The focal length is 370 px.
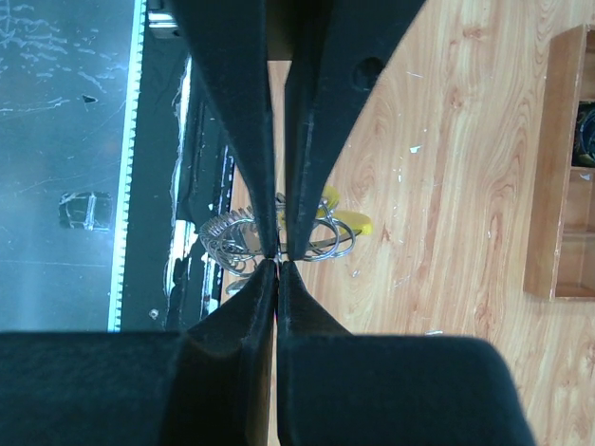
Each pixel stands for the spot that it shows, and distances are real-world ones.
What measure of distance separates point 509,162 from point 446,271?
0.561 feet

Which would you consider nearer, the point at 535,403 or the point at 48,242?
the point at 48,242

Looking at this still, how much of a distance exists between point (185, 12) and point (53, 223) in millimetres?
443

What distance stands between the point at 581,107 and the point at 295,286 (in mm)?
521

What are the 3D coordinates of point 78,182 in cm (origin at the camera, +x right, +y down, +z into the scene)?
(-25.5, -4.7, 42.4)

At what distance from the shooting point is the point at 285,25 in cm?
8.9

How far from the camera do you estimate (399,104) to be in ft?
1.542

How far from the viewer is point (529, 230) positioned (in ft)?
1.690

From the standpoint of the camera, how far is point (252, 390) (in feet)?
0.201

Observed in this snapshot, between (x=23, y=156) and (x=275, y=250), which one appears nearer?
(x=275, y=250)

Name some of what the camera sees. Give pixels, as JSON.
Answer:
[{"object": "thin round metal keyring", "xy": [335, 253]}]

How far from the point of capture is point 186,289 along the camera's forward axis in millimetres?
457

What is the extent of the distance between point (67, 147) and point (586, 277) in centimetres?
70.2

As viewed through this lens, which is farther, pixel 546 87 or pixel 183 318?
pixel 546 87

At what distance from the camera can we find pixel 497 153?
496mm

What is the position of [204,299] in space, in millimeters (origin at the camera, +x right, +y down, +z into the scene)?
(-117, 96, 463)

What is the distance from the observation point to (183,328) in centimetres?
46.2

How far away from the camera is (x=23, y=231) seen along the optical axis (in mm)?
422
